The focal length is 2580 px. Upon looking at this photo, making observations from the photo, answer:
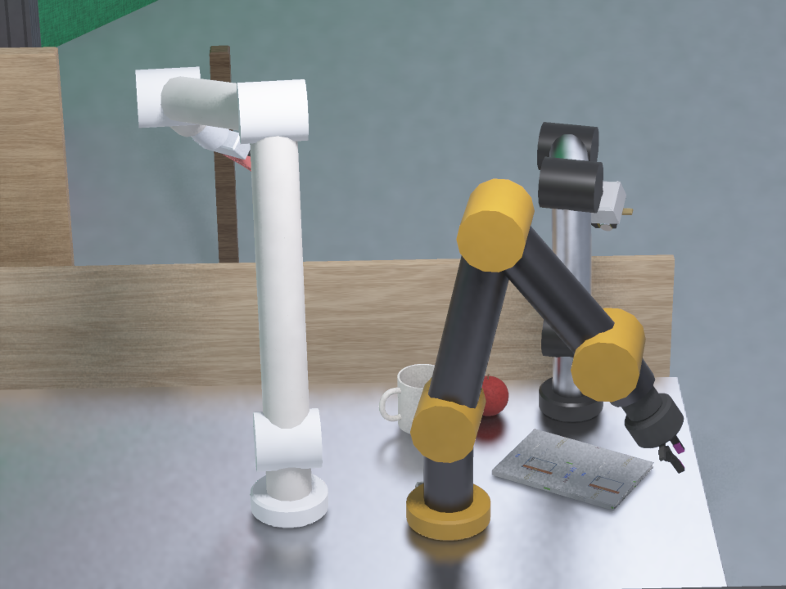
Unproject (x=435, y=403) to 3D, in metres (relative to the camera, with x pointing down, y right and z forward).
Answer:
(0.162, 0.064, 3.824)

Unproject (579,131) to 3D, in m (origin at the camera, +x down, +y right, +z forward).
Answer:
(-0.266, 0.304, 4.212)

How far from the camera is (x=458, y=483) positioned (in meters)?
3.90

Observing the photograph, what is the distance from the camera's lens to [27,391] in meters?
4.33

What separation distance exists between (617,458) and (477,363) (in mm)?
415

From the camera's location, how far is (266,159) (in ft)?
12.43

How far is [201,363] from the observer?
4.52 m

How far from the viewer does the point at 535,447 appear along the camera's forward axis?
13.571 ft

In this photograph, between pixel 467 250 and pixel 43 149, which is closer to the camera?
pixel 467 250

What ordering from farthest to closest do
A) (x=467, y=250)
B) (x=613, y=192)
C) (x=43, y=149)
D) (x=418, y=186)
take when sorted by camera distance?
1. (x=418, y=186)
2. (x=43, y=149)
3. (x=613, y=192)
4. (x=467, y=250)

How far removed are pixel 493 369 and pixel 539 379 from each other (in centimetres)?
8.4

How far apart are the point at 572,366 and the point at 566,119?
3.45 meters

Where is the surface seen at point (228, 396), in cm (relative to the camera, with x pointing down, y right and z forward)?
(17.0, -27.5, 431.2)

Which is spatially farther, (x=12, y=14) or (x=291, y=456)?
(x=12, y=14)

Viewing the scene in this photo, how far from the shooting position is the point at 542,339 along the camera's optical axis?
13.707 ft

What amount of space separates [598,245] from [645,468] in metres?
2.38

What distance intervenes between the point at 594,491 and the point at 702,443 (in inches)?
62.75

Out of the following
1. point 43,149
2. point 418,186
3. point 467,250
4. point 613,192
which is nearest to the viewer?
point 467,250

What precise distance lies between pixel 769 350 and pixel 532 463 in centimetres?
195.7

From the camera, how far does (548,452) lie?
412.3cm

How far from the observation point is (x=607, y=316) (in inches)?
147.24

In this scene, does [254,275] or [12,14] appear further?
[12,14]

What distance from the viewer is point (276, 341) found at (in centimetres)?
386.5
